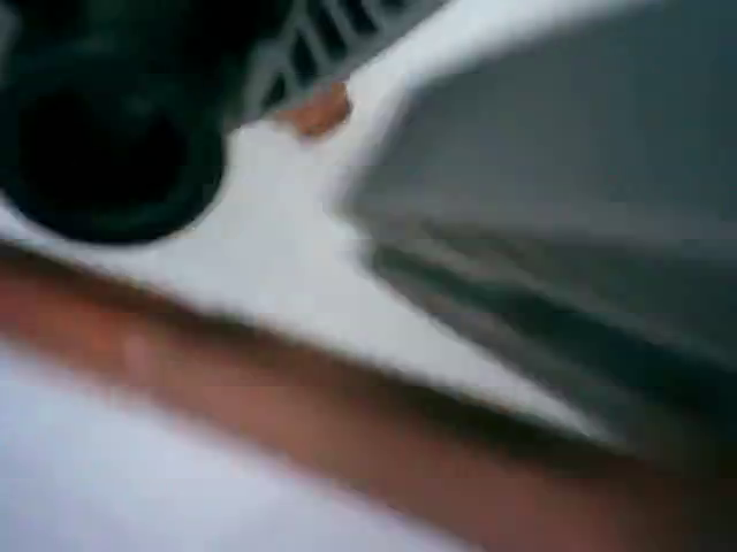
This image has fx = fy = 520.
(1) is the surface at (264, 312) further away than 200 millimetres from cam
Solution: yes
